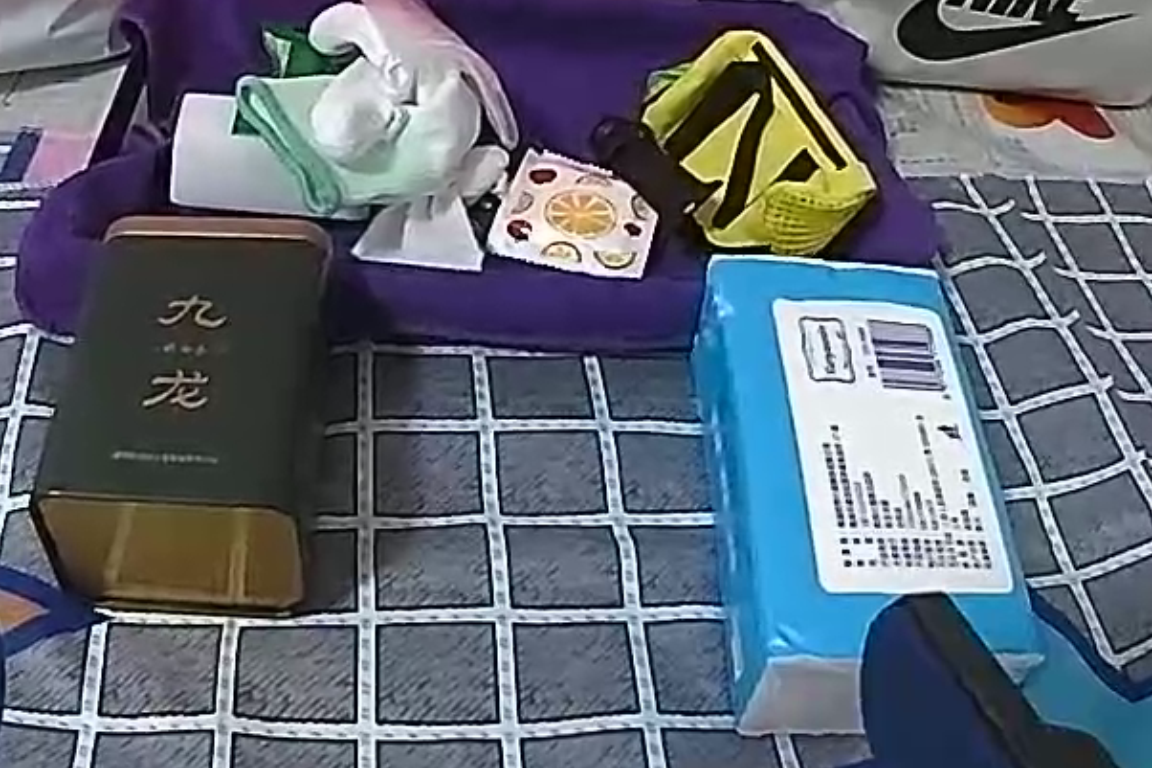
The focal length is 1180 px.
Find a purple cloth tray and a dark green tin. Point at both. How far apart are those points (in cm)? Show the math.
Purple cloth tray: pixel (550, 307), depth ≈ 42.5 cm
Dark green tin: pixel (196, 412), depth ≈ 34.0 cm
Gap across the image ≈ 11.6 cm
Depth gap = 42.5 − 34.0 = 8.5 cm
Total distance = √(gap across the image² + depth gap²) = √(11.6² + 8.5²) = 14.4 cm
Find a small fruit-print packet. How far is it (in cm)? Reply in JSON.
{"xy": [573, 215], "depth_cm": 48.2}
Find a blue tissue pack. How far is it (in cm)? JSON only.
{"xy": [865, 470], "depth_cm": 33.9}
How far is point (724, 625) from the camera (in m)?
0.365
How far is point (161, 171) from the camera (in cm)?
47.6
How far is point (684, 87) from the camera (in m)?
0.491
